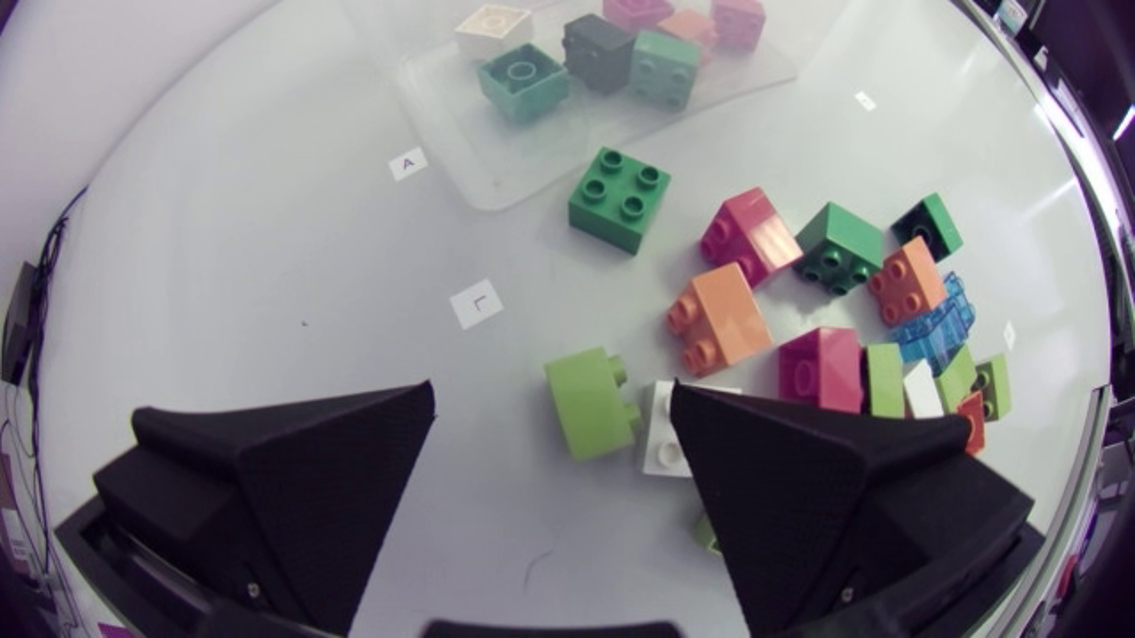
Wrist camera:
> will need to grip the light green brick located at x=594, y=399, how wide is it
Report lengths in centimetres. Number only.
2.0
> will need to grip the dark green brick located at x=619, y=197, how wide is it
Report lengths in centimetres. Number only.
3.1
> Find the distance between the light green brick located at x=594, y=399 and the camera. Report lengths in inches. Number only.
4.5
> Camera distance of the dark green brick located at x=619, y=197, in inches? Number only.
5.9
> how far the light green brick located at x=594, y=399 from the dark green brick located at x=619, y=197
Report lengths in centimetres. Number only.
7.8
